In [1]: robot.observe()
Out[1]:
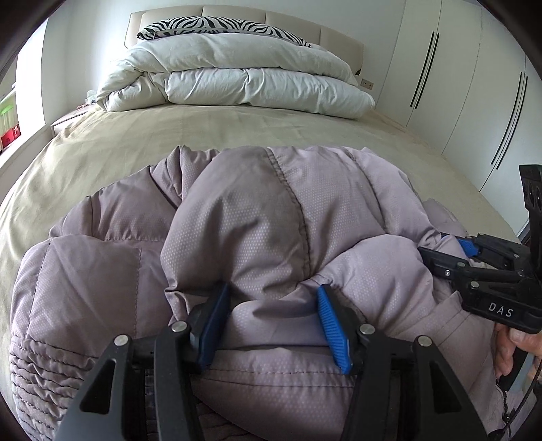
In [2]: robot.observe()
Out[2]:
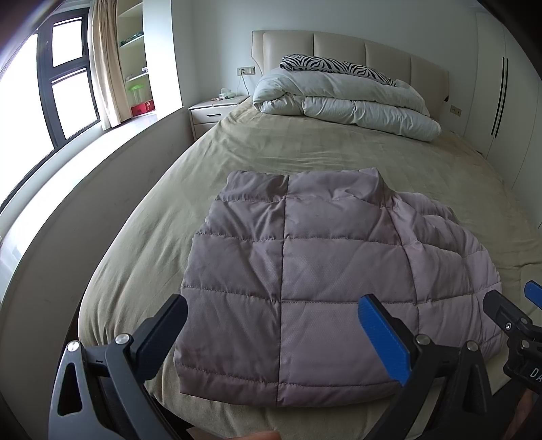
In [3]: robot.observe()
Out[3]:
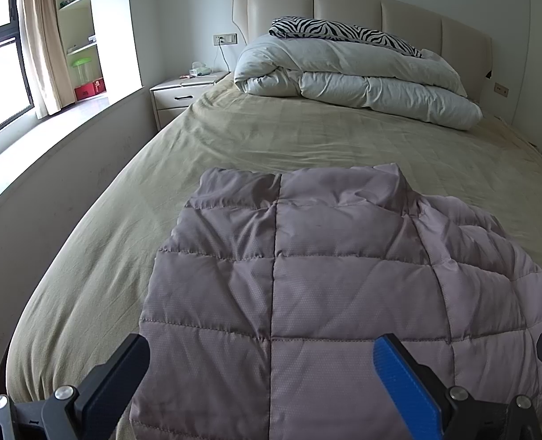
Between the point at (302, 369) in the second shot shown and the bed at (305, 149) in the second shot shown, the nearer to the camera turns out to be the point at (302, 369) in the second shot shown.
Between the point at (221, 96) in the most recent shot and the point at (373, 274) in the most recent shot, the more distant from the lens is the point at (221, 96) in the most recent shot.
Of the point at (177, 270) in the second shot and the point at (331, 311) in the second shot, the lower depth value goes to the point at (331, 311) in the second shot.
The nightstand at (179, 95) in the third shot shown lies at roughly 61.3 in from the camera.
